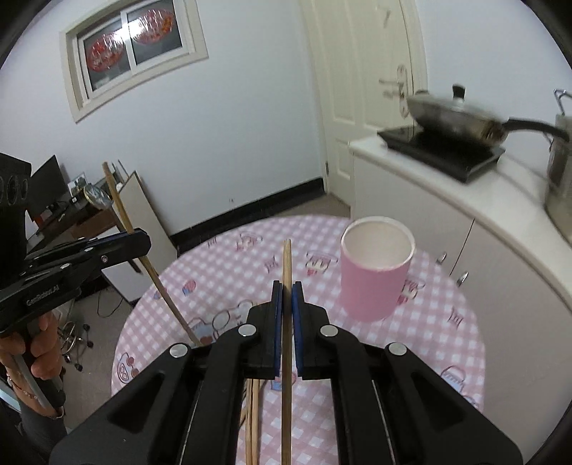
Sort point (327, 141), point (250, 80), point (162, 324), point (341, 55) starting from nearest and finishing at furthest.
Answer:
1. point (162, 324)
2. point (341, 55)
3. point (250, 80)
4. point (327, 141)

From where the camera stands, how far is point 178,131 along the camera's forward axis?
124.8cm

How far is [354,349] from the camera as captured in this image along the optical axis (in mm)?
69

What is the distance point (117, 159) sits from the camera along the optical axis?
1.150 metres

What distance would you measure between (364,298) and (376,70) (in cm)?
110.3

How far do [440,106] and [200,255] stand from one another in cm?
60.4

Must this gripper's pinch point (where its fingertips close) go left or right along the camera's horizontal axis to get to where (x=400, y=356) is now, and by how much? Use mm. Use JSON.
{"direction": "right", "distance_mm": 39}

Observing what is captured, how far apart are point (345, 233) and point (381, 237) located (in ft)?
0.176

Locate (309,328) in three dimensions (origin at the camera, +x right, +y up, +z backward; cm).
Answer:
(1.0, -3.9, -8.4)

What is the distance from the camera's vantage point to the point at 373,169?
1.697 feet

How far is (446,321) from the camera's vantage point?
0.220 metres

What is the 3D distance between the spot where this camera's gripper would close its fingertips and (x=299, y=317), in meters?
0.038

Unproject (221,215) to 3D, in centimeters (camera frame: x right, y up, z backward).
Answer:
(-50.5, 13.9, -170.8)

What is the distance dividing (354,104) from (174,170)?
1.254 meters

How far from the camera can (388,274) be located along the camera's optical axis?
0.189 meters

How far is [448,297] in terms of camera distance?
0.245 meters

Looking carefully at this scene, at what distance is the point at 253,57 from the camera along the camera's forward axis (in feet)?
3.721

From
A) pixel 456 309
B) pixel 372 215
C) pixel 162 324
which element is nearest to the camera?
pixel 456 309

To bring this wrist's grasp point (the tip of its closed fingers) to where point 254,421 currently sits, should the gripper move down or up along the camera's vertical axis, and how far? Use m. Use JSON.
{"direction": "down", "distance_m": 0.169}

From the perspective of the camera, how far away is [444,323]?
0.718 ft

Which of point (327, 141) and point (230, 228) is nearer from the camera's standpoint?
point (327, 141)

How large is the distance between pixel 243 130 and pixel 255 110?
0.552 ft

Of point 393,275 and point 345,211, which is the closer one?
point 393,275

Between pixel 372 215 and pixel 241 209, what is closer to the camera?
pixel 372 215

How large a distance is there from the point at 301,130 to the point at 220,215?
36.12 inches

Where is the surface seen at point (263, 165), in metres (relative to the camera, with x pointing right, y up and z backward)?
(-0.163, 0.513, -1.625)

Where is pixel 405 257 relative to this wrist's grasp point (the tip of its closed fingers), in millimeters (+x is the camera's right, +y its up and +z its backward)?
(134, 10, -91)
